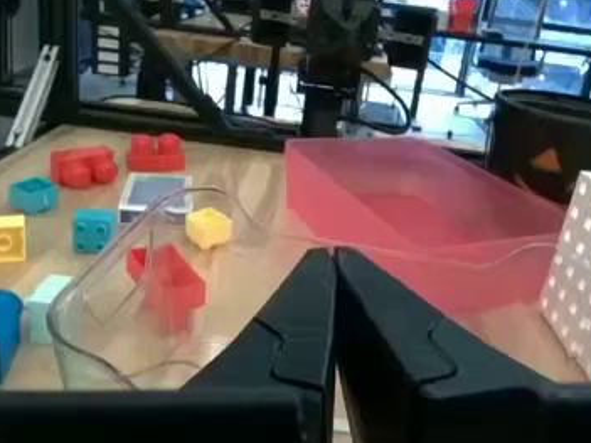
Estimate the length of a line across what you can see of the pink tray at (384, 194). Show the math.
Real span ≈ 27.5 cm
Edge pixels: (287, 151), (543, 279)
Apparent span = sqrt((543 - 287)^2 + (279 - 151)^2) = 286 px
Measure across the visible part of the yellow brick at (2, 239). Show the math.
Real span ≈ 3.6 cm
Edge pixels: (2, 216), (2, 261)
Apparent span = 261 - 216 = 45 px
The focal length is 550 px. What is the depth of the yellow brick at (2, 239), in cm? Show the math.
Depth = focal length * real span / apparent span = 550 * 3.6 / 45 = 44.0 cm
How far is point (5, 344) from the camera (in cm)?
31.0
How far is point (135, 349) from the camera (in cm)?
35.3
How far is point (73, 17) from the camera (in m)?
0.738
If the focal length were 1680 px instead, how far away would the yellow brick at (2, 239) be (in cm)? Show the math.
Depth = focal length * real span / apparent span = 1680 * 3.6 / 45 = 134.4 cm
